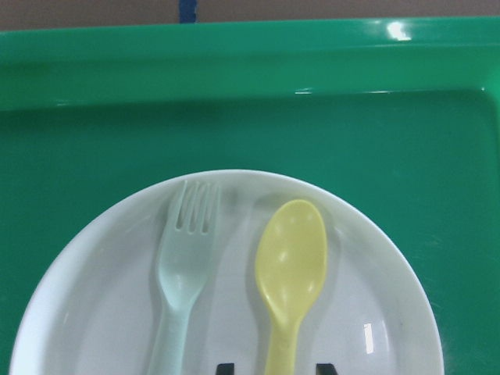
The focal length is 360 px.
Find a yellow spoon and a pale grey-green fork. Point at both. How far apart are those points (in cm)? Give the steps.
Yellow spoon: at (291, 257), depth ≈ 17.0 cm
Pale grey-green fork: at (185, 257), depth ≈ 17.0 cm
Offset across the image ≈ 5.0 cm
Depth offset = 17.0 − 17.0 = 0.0 cm
Distance = √(offset across the image² + depth offset²) = √(5.0² + 0.0²) = 5.0 cm
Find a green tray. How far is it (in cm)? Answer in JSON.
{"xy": [117, 133], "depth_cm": 18.0}
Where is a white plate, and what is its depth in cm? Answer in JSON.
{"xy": [375, 312], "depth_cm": 17.8}
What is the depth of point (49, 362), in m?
0.161
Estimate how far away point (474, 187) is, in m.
0.193
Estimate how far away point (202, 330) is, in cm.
17.4
